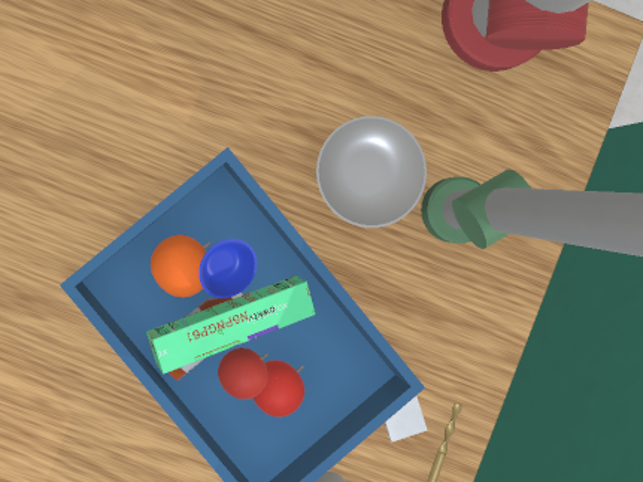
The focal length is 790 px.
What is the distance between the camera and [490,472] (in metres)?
1.59

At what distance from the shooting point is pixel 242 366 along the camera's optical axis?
0.92m

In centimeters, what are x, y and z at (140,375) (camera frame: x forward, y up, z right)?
(92.9, -16.1, -21.6)

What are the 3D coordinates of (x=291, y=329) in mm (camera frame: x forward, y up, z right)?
(1033, -115, -40)

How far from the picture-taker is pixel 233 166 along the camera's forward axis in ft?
3.09

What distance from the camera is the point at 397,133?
1032 mm

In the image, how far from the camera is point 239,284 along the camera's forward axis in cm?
96.3

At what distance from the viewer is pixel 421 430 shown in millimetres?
1064

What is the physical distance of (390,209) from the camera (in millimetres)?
1040

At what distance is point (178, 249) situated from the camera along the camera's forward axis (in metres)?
0.93

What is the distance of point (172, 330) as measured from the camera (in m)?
0.91

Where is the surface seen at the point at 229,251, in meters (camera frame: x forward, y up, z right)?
(0.954, -0.013, -0.113)
